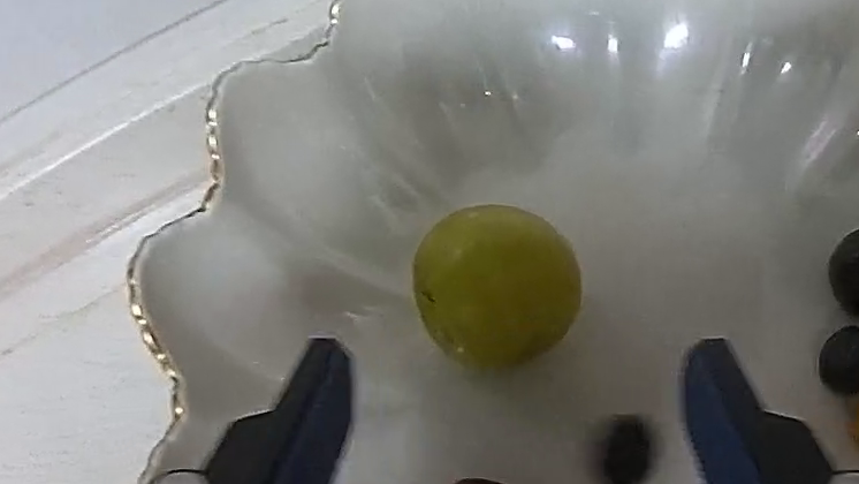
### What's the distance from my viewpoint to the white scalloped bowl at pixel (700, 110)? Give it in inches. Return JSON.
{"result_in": 10.2}

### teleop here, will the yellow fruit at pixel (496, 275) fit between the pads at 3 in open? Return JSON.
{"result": true}

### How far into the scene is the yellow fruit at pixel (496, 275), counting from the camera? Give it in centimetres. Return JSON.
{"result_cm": 18.6}

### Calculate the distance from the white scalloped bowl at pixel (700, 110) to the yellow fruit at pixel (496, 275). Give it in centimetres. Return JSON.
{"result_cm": 11.6}

